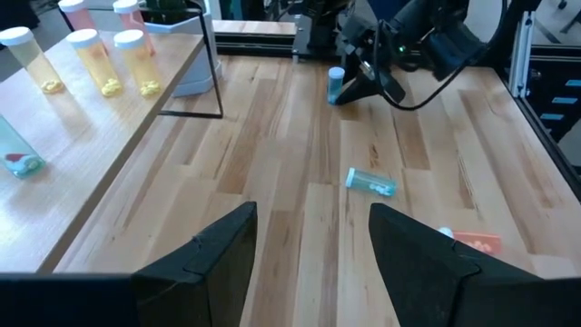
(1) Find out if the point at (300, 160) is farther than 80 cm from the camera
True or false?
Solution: false
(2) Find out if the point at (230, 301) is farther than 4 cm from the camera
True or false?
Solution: true
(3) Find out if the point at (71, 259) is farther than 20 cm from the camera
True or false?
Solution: true
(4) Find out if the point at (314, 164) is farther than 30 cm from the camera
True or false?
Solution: true
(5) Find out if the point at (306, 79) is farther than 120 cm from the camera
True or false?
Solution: false
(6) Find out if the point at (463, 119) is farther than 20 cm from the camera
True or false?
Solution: true
